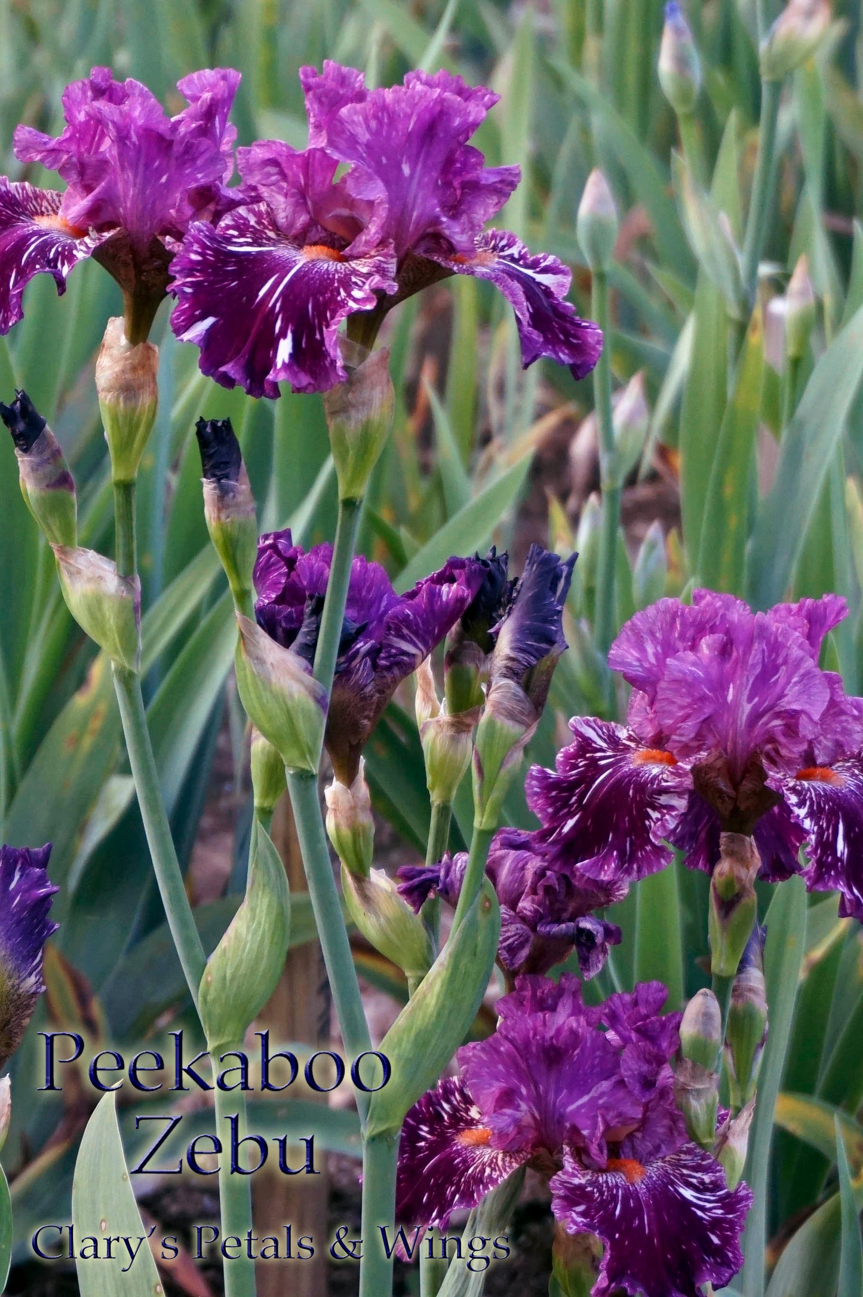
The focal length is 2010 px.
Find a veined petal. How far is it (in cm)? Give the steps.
Pixel: (270, 302)
Endpoints: (174, 284), (373, 305)
Size in the image = √((373 − 174)² + (305 − 284)²) = 200 px
Physical size ≈ 5.0 cm
Distance = focal length × physical size / size in the image = 2010 × 5.0 / 200 = 50.2 cm
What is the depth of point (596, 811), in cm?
57.0
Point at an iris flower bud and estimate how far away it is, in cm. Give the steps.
Pixel: (228, 505)
Endpoints: (214, 419), (245, 609)
Size in the image = √((245 − 214)² + (609 − 419)²) = 193 px
Physical size ≈ 5.0 cm
Distance = focal length × physical size / size in the image = 2010 × 5.0 / 193 = 52.1 cm
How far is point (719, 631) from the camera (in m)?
0.573
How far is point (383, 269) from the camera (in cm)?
51.1
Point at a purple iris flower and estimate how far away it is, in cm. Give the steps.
Pixel: (363, 236)
Endpoints: (177, 294), (515, 186)
Size in the image = √((515 − 177)² + (294 − 186)²) = 355 px
Physical size ≈ 9.2 cm
Distance = focal length × physical size / size in the image = 2010 × 9.2 / 355 = 52.1 cm
